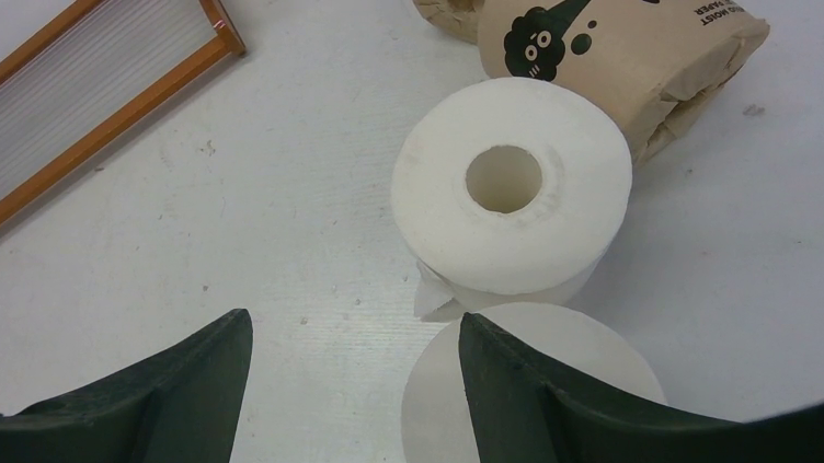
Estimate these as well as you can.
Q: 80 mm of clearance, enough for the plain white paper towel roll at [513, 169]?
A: no
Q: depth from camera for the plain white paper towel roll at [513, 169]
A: Along the camera's viewing axis, the plain white paper towel roll at [513, 169] is 9.2 in out.
